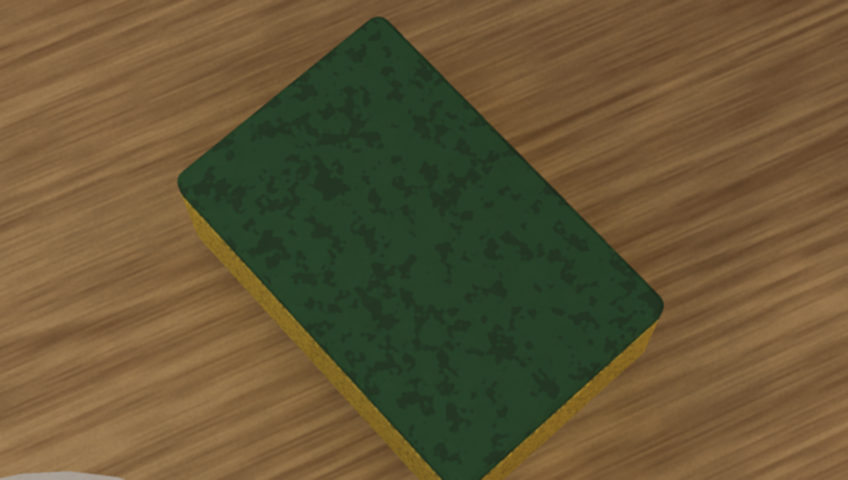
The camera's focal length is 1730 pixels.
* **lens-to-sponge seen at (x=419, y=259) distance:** 363 mm
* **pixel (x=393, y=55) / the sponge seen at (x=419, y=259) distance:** 47 mm
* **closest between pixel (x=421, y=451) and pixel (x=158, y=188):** pixel (x=421, y=451)
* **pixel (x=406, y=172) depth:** 369 mm
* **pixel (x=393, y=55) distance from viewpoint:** 378 mm
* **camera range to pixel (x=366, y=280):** 361 mm
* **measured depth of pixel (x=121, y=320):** 394 mm
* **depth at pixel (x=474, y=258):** 363 mm
